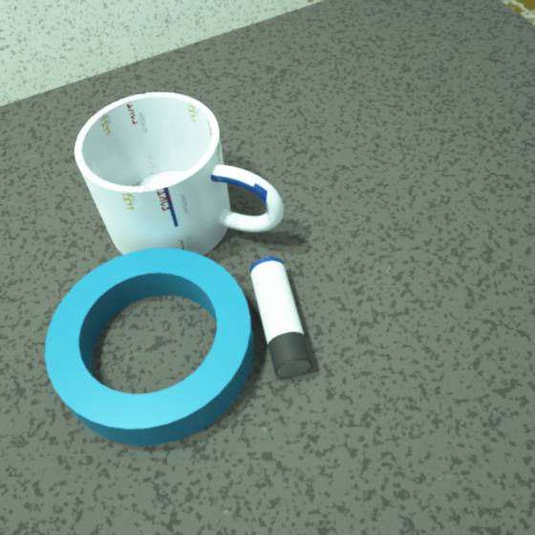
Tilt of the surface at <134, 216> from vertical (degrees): 1 deg
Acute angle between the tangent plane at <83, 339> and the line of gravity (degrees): 1 deg
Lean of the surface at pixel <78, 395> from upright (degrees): 90 deg
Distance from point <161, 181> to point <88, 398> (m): 0.17 m
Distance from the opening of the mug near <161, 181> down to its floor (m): 0.06 m
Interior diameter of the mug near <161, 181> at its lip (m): 0.08 m
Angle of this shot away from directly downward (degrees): 36 deg
